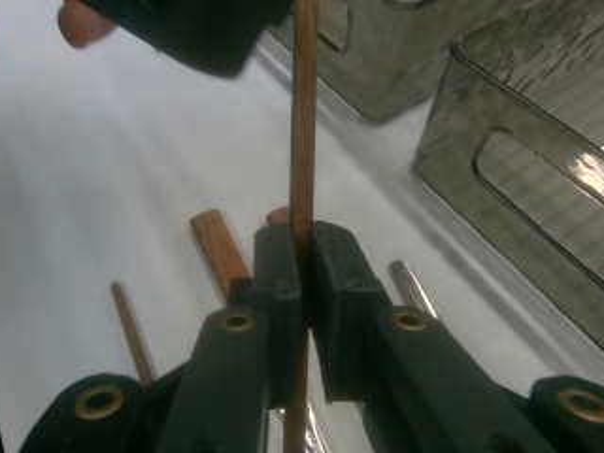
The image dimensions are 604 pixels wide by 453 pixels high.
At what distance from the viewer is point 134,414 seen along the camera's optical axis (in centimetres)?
5.2

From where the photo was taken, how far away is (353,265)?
0.08 meters

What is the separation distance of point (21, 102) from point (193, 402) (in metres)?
0.29

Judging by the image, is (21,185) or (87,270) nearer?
(87,270)

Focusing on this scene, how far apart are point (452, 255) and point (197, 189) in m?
0.14

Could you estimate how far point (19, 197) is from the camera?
219mm

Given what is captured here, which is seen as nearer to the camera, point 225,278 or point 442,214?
point 225,278

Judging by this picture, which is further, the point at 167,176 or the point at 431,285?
the point at 167,176

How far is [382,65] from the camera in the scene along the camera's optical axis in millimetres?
218

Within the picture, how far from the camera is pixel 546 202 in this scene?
0.23m

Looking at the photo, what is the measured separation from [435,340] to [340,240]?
3.2cm

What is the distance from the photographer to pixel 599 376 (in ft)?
0.60

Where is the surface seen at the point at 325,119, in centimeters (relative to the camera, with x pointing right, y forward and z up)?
(1.4, 25.7, 6.6)

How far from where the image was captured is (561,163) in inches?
6.22

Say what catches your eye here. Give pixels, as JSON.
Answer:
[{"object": "brown wooden chopstick", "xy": [302, 114]}]

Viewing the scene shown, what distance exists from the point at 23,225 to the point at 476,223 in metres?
0.24

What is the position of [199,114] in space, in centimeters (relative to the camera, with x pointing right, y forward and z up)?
(-6.6, 25.7, 7.2)

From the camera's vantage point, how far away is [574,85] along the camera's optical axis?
0.904 ft
